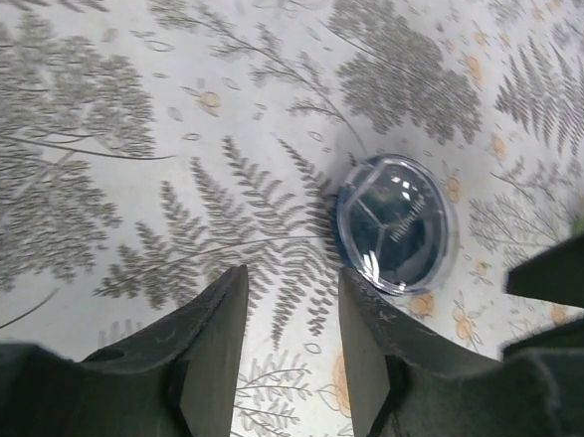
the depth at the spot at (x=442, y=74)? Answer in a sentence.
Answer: It's roughly 28.5 centimetres from the lens.
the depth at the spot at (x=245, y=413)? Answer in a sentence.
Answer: It's roughly 18.8 centimetres from the lens.
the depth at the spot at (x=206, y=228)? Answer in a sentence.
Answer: It's roughly 19.2 centimetres from the lens.
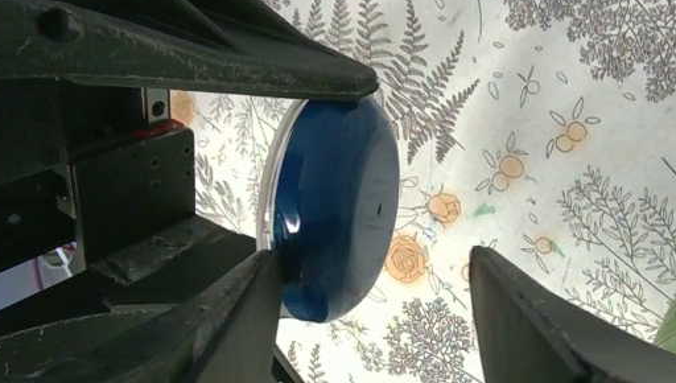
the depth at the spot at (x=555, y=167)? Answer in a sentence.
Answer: It's roughly 27.6 centimetres from the lens.
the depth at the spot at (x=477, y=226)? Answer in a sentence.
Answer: It's roughly 30.2 centimetres from the lens.
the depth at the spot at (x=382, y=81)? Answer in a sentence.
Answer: It's roughly 33.3 centimetres from the lens.
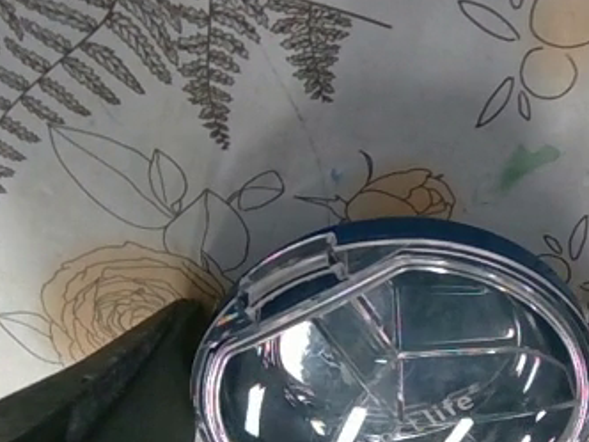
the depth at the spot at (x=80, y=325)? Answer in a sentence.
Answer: It's roughly 15.8 centimetres from the lens.
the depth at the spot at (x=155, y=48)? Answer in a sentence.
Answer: It's roughly 12.4 centimetres from the lens.
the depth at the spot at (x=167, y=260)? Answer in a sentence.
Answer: It's roughly 14.8 centimetres from the lens.
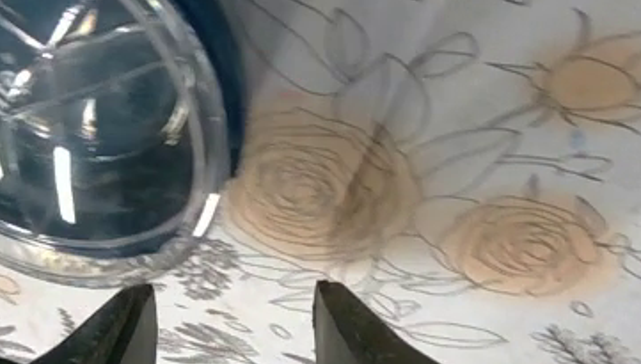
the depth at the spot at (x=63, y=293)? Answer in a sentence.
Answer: It's roughly 18.7 centimetres from the lens.
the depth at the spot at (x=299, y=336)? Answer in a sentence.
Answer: It's roughly 18.0 centimetres from the lens.
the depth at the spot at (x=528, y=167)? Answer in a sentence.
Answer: It's roughly 13.5 centimetres from the lens.
